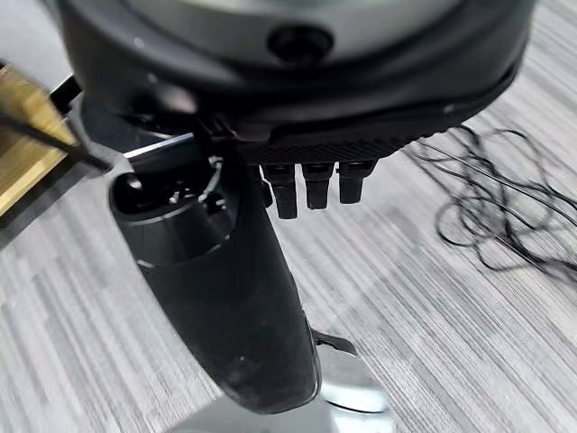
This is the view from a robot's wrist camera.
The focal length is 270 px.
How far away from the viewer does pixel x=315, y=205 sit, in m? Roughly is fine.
about 0.16 m
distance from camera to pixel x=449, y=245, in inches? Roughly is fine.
about 22 in
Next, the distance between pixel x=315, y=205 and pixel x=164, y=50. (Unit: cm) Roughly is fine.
about 12 cm
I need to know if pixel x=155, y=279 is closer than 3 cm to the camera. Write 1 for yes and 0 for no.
0
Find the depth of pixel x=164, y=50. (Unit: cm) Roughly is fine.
about 4 cm
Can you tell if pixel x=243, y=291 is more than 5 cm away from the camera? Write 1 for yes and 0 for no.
1
